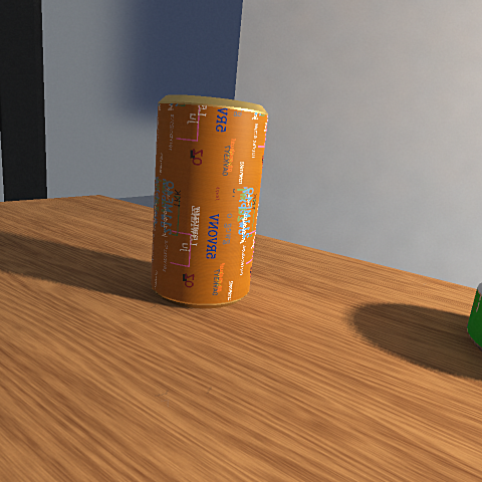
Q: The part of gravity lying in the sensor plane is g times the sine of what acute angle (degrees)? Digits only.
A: 75
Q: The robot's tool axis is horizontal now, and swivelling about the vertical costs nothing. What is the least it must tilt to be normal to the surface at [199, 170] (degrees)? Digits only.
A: 0
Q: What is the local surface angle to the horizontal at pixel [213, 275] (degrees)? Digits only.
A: 90
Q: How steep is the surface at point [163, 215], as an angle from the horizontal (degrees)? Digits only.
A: 90
